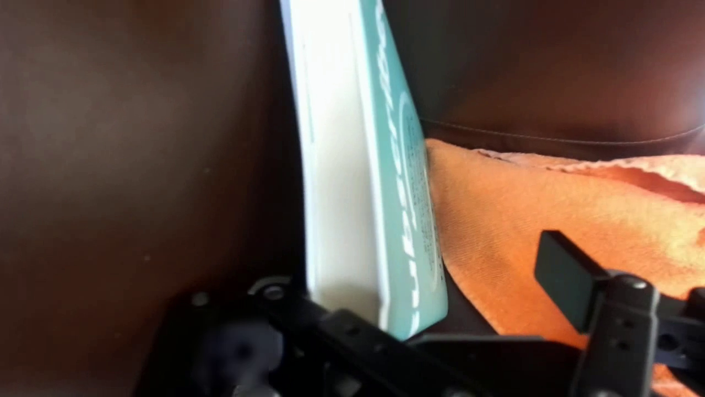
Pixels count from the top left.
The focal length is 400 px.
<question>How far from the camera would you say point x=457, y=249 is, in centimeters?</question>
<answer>about 31.6cm</answer>
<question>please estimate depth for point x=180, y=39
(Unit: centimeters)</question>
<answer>about 10.7cm</answer>
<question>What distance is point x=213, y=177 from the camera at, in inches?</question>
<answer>about 5.0in</answer>
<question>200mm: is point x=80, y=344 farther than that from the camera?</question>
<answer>nope</answer>
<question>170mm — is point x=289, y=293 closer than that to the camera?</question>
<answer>yep</answer>
